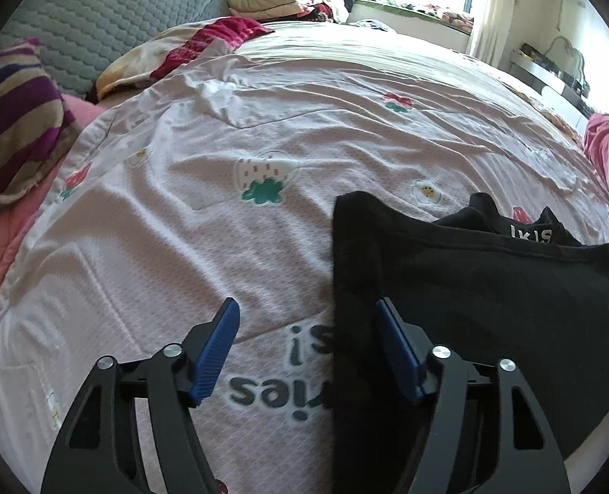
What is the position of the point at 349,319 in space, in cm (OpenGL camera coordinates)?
(2.3, -3.7, -12.1)

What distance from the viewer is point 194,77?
325mm

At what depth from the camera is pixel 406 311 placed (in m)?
0.128

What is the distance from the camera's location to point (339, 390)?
10.3 centimetres

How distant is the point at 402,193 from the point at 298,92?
22.5 cm

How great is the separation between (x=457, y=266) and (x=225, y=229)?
170mm

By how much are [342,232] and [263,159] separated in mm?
111

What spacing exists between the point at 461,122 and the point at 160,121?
445 millimetres

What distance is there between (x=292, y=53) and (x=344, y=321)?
64.2 centimetres

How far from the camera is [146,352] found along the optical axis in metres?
0.125

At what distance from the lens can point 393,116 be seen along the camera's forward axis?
0.285 meters

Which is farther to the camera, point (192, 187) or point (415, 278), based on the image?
point (192, 187)

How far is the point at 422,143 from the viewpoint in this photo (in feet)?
0.796

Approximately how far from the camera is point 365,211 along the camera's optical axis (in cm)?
14.6

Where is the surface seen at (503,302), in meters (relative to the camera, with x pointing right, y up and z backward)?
(0.135, -0.038, -0.125)

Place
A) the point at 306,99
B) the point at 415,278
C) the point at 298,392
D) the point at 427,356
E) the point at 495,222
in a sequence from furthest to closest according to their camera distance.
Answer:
the point at 306,99, the point at 495,222, the point at 415,278, the point at 298,392, the point at 427,356

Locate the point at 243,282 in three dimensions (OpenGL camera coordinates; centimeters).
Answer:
(-4.0, -2.3, -15.8)

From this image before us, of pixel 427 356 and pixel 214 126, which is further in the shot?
pixel 214 126

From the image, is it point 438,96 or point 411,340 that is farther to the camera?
point 438,96

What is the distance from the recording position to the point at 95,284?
14.3 cm

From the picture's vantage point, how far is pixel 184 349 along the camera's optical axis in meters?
0.072

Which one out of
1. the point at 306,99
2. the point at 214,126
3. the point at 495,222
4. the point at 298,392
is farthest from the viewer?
the point at 306,99

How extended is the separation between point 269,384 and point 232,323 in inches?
1.67
